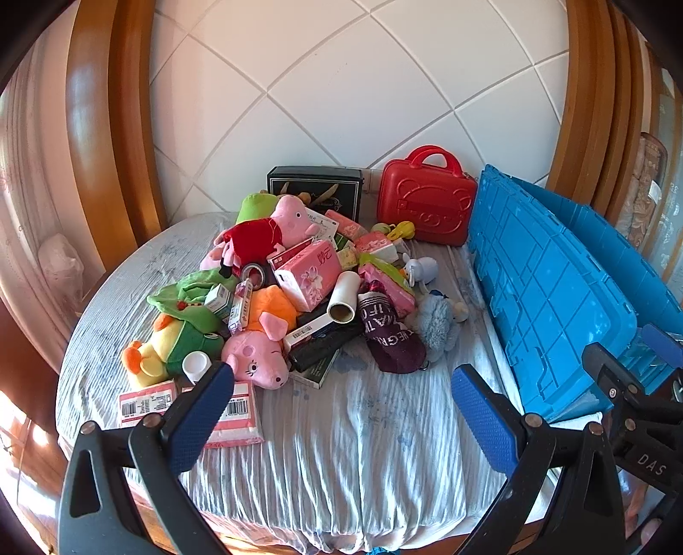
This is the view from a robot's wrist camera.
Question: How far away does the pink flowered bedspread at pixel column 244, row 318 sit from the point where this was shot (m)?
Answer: I can't tell, because I don't see any pink flowered bedspread.

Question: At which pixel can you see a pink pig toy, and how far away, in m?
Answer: column 255, row 355, 0.38 m

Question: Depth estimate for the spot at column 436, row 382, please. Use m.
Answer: Close to 0.42 m.

